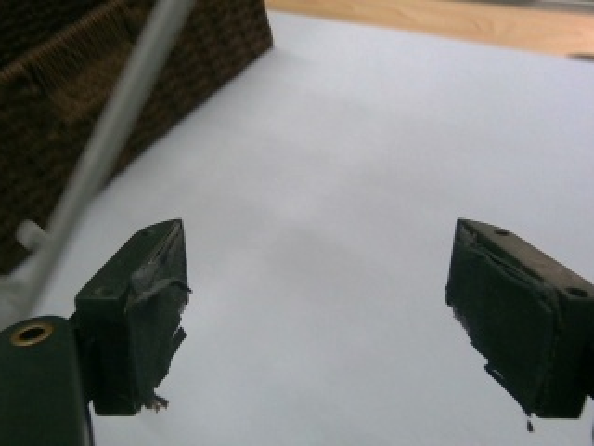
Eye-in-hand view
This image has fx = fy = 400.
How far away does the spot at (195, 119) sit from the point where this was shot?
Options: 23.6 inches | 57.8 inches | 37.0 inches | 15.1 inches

15.1 inches

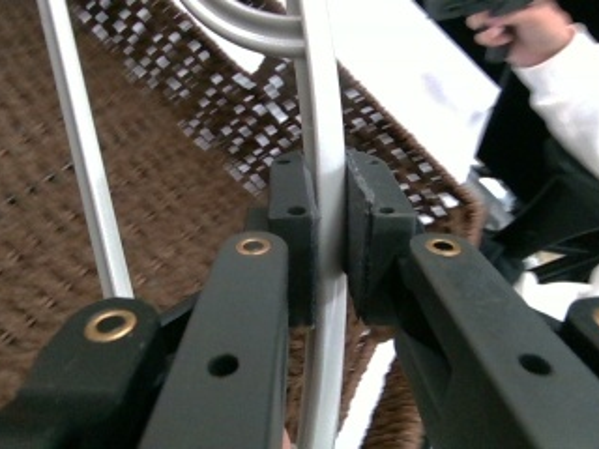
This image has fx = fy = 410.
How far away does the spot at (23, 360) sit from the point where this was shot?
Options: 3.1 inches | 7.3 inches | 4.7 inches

7.3 inches

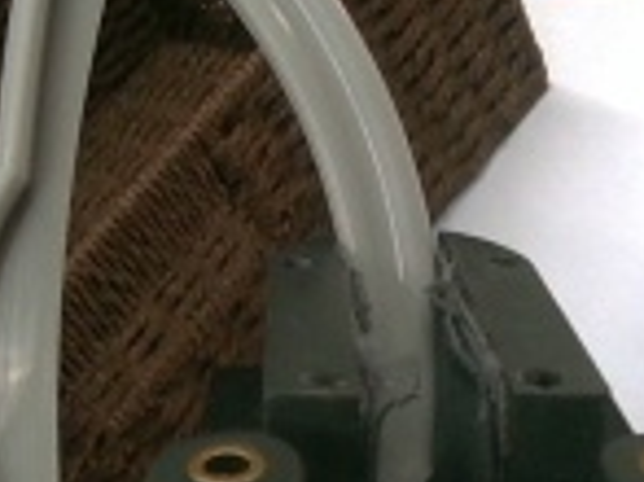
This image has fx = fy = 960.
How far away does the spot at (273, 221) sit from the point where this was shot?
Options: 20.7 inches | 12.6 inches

12.6 inches

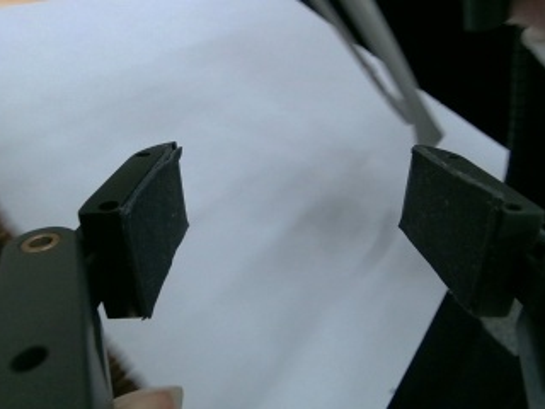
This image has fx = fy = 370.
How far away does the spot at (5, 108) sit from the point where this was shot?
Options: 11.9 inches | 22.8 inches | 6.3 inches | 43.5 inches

11.9 inches

